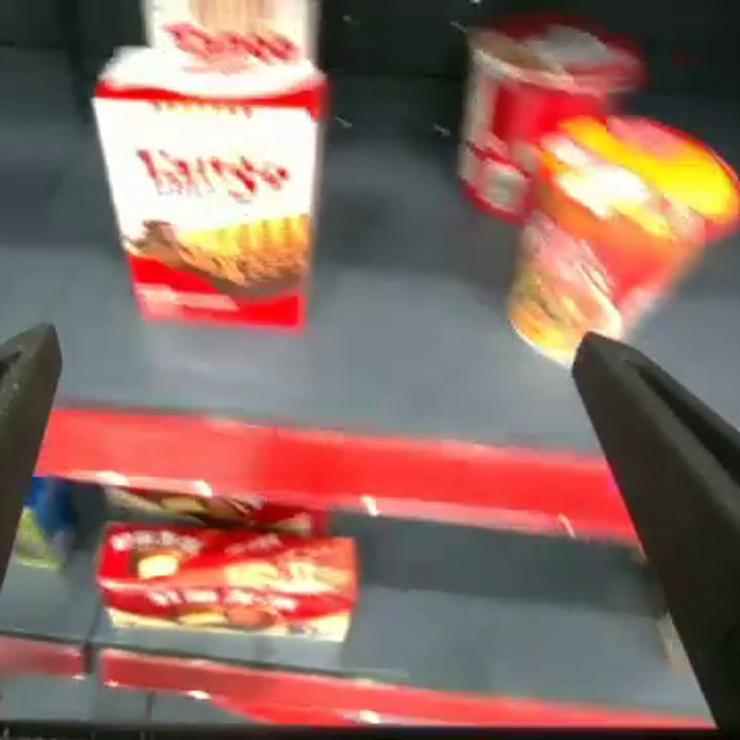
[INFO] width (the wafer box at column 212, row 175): 10 centimeters
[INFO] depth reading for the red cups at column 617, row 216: 30 centimeters
